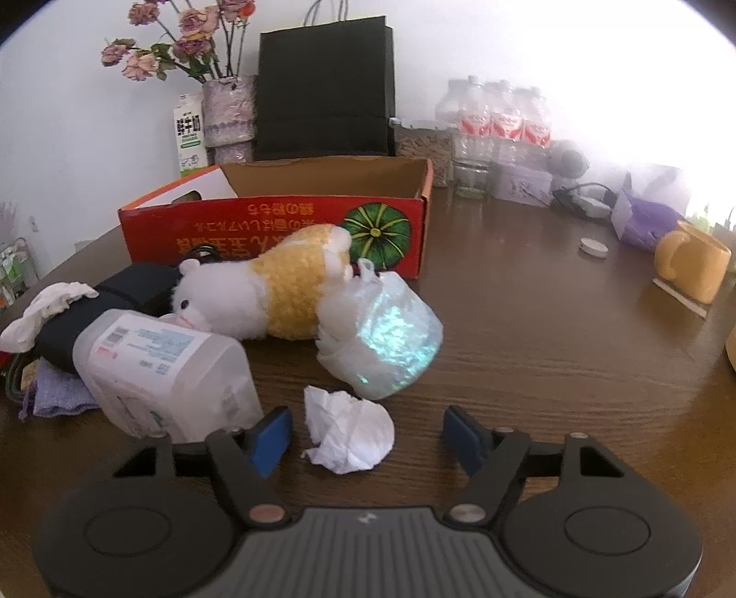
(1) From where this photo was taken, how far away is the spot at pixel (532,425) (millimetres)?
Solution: The spot at pixel (532,425) sits about 164mm away.
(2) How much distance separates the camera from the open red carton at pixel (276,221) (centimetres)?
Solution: About 26.1cm from the camera.
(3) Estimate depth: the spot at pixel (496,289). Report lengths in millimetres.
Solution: That's 275mm.
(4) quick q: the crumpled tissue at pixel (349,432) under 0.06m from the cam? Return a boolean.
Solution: false
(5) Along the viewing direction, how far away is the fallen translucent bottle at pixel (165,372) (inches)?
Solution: It's 4.1in away.
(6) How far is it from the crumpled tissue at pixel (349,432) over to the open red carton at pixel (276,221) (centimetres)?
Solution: About 19.2cm apart.
